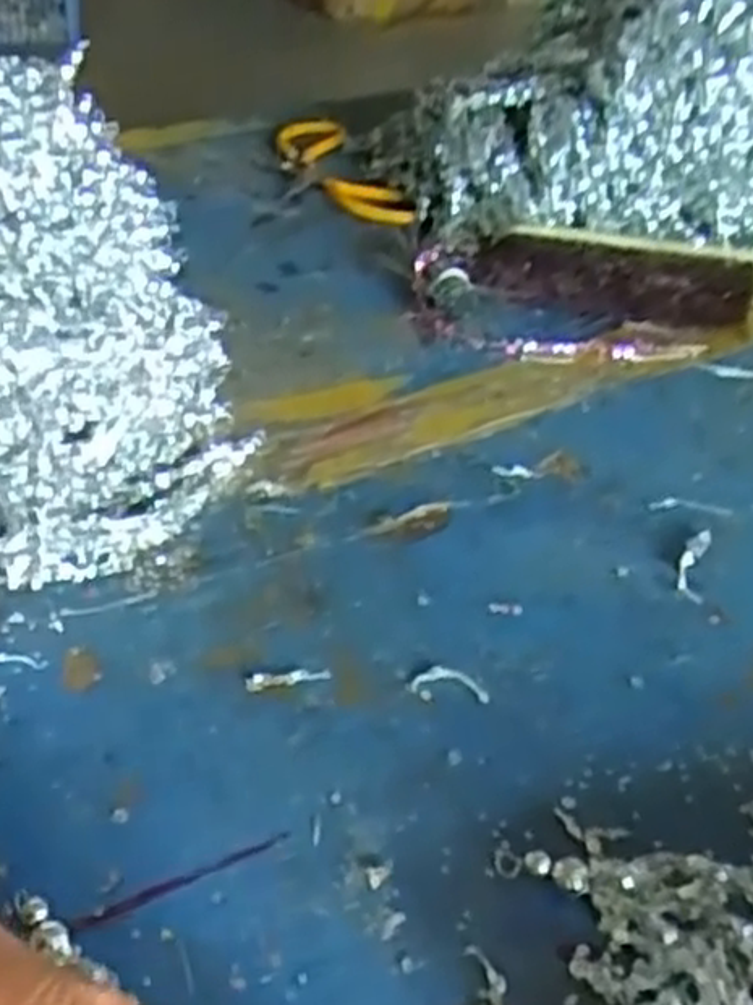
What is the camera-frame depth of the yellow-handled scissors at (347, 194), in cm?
88.5
